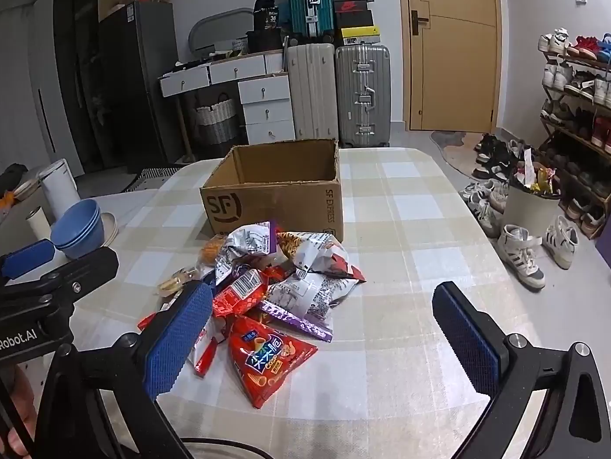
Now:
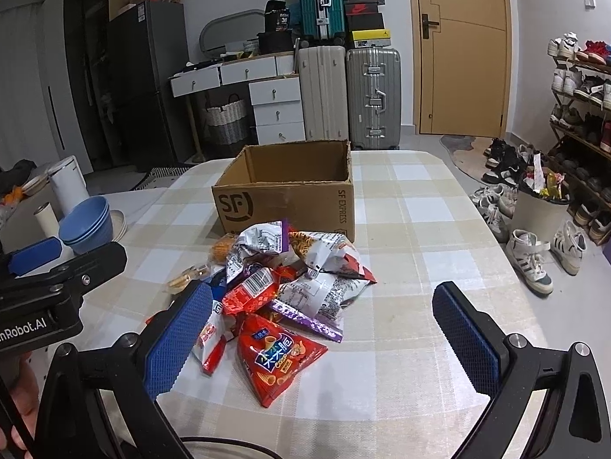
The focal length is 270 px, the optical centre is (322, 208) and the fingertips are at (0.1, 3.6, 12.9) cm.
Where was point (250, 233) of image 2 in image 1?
[238, 234]
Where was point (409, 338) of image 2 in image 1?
[399, 337]
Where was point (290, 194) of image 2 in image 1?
[278, 195]
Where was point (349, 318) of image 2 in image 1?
[339, 318]
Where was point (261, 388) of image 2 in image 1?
[253, 389]
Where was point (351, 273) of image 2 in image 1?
[339, 272]
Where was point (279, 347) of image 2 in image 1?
[269, 348]
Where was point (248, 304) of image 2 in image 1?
[237, 306]
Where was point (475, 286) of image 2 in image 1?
[466, 283]
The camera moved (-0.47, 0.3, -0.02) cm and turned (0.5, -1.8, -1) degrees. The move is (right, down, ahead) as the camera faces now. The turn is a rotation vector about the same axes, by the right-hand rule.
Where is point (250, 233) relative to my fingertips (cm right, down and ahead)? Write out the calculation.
Same point in image 1: (238, 234)
Lens distortion: small
Corrected for the turn = (238, 234) rotated by (-0.5, 1.8, 1) degrees = (247, 235)
Parallax in x = 247 - 250 = -3 px, too small to triangulate
Depth by eye ~ 29.5 cm
Right of the camera = (x - centre x) * depth / focal length = (250 - 322) * 29.5 / 270 = -7.9 cm
Down from the camera = (y - centre y) * depth / focal length = (233 - 208) * 29.5 / 270 = 2.7 cm
Offset = (right, down, depth) - fingertips = (-7.9, 2.7, 29.5) - (0.1, 3.6, 12.9) = (-8.0, -0.9, 16.6) cm
If I closed now, would that point be between the fingertips? no
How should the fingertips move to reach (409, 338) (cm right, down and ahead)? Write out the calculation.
Same point in image 1: (399, 337)
Lens distortion: too large to triangulate
Depth by eye ~ 25.0 cm
Right of the camera ~ 9.2 cm
Down from the camera ~ 13.7 cm
Offset = (right, down, depth) - fingertips = (9.2, 13.7, 25.0) - (0.1, 3.6, 12.9) = (9.1, 10.1, 12.1) cm
If I closed now, would that point be between the fingertips? no
